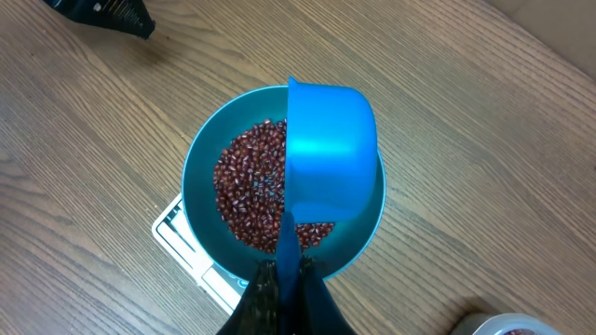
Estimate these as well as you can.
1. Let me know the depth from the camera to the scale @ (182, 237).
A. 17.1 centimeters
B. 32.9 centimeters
B. 32.9 centimeters
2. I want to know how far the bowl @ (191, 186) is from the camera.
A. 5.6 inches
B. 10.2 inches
B. 10.2 inches
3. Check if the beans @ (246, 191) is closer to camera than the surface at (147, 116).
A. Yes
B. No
A. Yes
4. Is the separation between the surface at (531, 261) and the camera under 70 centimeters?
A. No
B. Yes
B. Yes
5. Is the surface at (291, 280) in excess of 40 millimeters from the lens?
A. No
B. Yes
B. Yes
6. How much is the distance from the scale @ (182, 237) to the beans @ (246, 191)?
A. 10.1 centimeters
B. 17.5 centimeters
A. 10.1 centimeters
